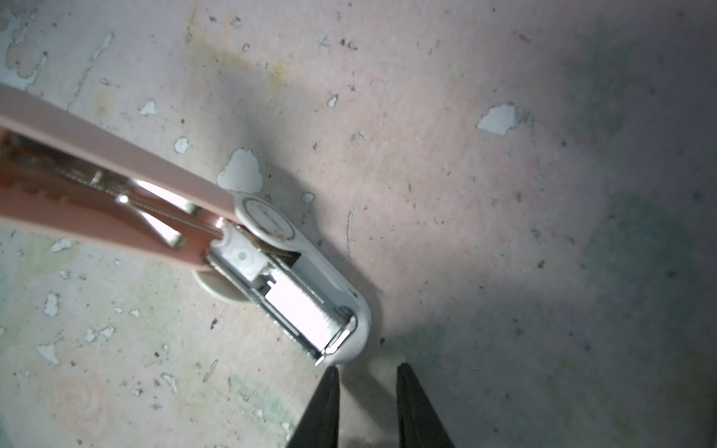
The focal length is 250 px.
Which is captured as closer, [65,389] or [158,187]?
[158,187]

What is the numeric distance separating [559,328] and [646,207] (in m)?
0.04

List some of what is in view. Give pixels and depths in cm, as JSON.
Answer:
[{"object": "staples", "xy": [300, 306], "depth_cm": 8.8}]

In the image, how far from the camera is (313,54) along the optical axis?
9.8 cm

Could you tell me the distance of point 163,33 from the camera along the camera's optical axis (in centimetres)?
11.0

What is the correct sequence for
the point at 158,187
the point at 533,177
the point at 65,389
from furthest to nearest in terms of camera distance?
1. the point at 65,389
2. the point at 533,177
3. the point at 158,187

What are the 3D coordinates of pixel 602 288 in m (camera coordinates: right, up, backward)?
(0.079, -0.016, -0.083)

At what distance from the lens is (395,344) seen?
9.7 centimetres

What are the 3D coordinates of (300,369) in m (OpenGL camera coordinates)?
(-0.027, -0.053, -0.105)

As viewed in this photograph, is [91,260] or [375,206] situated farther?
[91,260]

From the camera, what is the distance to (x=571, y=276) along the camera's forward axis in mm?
85

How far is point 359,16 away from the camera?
0.09m

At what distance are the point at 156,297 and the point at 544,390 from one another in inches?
6.46

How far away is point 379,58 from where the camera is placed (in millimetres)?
93

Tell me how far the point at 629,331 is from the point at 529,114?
7.5 centimetres

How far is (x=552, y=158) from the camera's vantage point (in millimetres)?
84

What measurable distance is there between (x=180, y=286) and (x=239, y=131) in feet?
0.23

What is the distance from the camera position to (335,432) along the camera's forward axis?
0.270 feet
